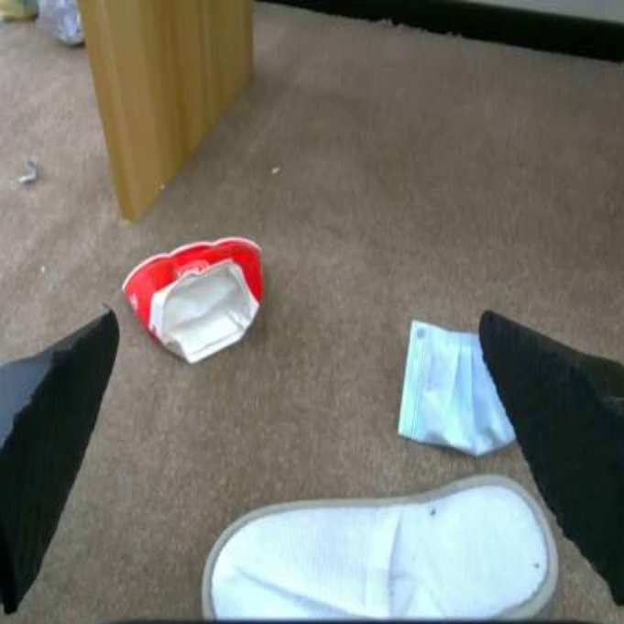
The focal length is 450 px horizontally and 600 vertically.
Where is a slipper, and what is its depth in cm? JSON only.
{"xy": [457, 551], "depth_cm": 34.9}
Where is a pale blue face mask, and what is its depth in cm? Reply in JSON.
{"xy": [452, 406], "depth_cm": 39.6}
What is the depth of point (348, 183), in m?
0.629
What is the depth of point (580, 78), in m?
0.794
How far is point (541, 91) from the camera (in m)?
0.771
